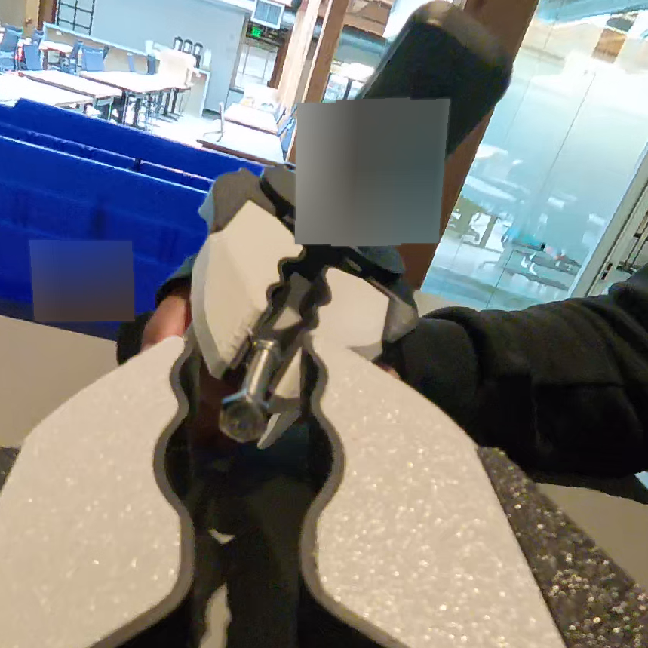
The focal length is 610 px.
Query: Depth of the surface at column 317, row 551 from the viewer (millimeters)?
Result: 76 millimetres
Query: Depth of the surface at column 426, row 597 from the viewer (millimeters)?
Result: 71 millimetres
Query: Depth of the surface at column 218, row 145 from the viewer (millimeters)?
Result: 4733 millimetres
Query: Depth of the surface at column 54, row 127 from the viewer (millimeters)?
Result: 533 millimetres
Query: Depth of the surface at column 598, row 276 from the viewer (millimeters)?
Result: 3296 millimetres
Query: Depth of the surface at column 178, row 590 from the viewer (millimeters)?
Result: 68 millimetres
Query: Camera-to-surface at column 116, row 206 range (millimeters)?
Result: 372 millimetres
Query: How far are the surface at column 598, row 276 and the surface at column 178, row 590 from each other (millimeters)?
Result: 3511 millimetres
